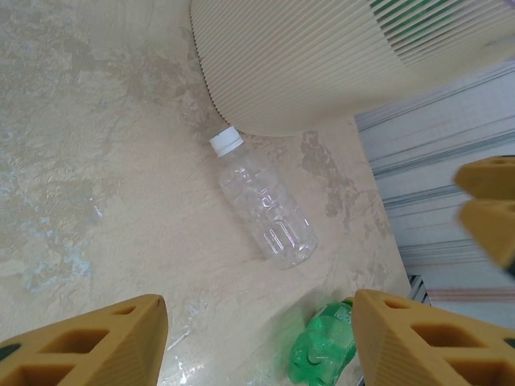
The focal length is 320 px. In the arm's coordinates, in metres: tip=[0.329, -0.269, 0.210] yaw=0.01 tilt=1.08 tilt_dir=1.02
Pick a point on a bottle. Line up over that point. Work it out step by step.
Bottle: at (253, 186)
Spot straight below the gripper: (65, 311)
Offset right in the image ≈ 0.146 m
Offset up in the image ≈ 0.129 m
Image right, in the arm's axes = (cos(yaw), sin(yaw)) = (cos(0.01), sin(0.01)) = (1.000, 0.010)
Image up, in the arm's axes = (-sin(yaw), cos(yaw)) = (-0.010, 1.000)
Move = offset right * image right + offset up * image up = 0.146 * (1.000, 0.010) + 0.129 * (-0.010, 1.000) = (0.145, 0.130) m
New position = tip + move = (0.329, -0.269) + (0.145, 0.130) = (0.474, -0.139) m
Distance to move = sqrt(0.145^2 + 0.130^2) = 0.195 m
Lined up already (within 0.02 m)? 0.195 >= 0.02, so no
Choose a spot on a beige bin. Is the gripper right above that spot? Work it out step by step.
Beige bin: at (292, 66)
Spot straight below the gripper: (65, 311)
Offset right in the image ≈ 0.109 m
Offset up in the image ≈ 0.211 m
Image right, in the arm's axes = (cos(yaw), sin(yaw)) = (cos(0.01), sin(0.01)) = (1.000, 0.010)
Image up, in the arm's axes = (-sin(yaw), cos(yaw)) = (-0.010, 1.000)
Move = offset right * image right + offset up * image up = 0.109 * (1.000, 0.010) + 0.211 * (-0.010, 1.000) = (0.107, 0.212) m
New position = tip + move = (0.329, -0.269) + (0.107, 0.212) = (0.436, -0.057) m
Distance to move = sqrt(0.107^2 + 0.212^2) = 0.237 m
Lined up (within 0.02 m)? 0.237 >= 0.02, so no
